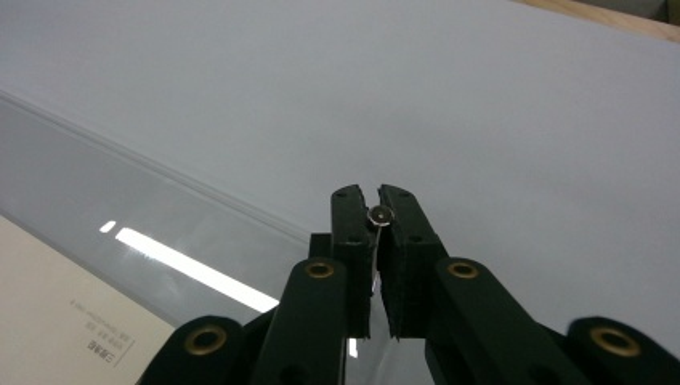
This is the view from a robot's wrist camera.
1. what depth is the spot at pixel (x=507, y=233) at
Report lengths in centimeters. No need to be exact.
About 15 cm.
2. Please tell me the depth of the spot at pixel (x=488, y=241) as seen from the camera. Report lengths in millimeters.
It's roughly 150 mm from the lens.
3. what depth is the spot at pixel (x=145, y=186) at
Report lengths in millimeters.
About 160 mm from the camera.
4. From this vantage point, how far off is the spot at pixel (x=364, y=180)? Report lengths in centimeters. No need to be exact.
17 cm.
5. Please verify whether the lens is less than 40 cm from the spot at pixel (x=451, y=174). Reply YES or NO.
YES
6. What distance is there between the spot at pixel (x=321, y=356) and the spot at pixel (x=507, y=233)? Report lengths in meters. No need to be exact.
Somewhere around 0.13 m.
